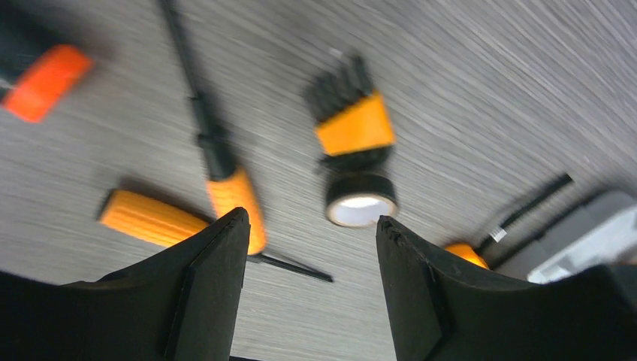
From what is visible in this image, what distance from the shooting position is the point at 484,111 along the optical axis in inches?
6.76

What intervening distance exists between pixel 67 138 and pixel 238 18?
0.104 m

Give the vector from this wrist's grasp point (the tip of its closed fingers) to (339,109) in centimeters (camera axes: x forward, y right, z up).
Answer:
(0.8, 1.3, 5.3)

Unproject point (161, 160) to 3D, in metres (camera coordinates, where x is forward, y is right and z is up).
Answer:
(0.170, -0.082, 0.011)

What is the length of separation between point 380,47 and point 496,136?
0.292 feet

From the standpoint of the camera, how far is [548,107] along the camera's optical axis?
0.570 feet

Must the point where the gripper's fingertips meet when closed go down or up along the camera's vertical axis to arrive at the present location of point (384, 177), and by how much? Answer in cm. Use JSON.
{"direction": "up", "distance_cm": 2.0}

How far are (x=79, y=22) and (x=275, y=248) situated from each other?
15.8 cm

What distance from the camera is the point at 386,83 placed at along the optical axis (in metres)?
0.157

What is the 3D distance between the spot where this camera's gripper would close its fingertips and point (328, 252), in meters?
0.087

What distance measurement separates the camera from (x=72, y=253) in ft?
0.674

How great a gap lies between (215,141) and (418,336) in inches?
4.69

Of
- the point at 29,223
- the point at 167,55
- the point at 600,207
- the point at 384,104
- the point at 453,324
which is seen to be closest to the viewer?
the point at 453,324

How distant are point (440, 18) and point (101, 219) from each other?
7.38 inches

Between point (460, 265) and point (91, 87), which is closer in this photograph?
point (460, 265)

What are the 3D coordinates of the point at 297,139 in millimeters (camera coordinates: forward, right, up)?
(170, -11, 22)

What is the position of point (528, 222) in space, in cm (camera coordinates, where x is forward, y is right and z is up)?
(23.2, 15.1, -3.0)

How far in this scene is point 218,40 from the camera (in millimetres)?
137

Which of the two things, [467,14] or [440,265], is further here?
[467,14]

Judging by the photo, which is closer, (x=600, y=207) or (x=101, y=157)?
(x=101, y=157)

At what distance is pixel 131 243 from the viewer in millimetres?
205

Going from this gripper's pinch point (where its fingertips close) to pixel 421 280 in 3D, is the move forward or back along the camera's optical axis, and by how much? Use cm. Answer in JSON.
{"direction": "back", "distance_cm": 6.2}

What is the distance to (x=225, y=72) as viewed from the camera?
0.145 meters

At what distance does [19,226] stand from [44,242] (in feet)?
0.052

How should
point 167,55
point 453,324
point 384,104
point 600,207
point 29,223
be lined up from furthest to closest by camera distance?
point 600,207
point 29,223
point 384,104
point 167,55
point 453,324

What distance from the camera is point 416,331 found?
91mm

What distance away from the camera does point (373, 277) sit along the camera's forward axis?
0.834 ft
